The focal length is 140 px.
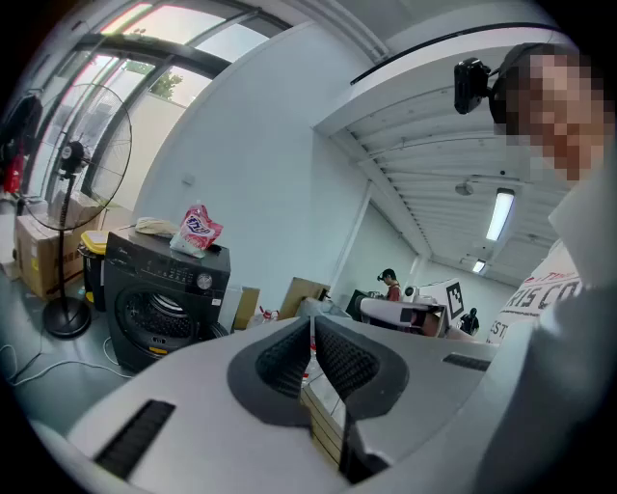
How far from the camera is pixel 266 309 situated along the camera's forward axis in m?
1.58

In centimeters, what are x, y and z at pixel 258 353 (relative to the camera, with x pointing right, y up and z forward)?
(-2.5, -5.4, 6.0)

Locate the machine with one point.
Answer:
(161, 297)

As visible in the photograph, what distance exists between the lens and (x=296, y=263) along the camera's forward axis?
1694 mm

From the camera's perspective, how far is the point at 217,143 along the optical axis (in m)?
1.01

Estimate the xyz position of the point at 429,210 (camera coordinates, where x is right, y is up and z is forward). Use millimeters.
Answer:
(2384, 687, 2361)

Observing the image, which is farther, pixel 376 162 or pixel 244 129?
pixel 376 162

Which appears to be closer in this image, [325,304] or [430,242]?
[325,304]

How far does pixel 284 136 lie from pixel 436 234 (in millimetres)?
4092

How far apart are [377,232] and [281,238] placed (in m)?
1.90

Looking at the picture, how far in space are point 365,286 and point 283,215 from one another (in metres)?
2.12

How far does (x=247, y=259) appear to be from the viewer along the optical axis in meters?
1.38

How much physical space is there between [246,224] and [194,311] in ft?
3.05

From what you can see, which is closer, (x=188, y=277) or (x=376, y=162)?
(x=188, y=277)

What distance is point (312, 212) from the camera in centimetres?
168.2

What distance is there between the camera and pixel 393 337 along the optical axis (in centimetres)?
6.9

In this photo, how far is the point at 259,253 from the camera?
1.44 metres

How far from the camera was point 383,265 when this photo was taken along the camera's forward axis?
2.91m
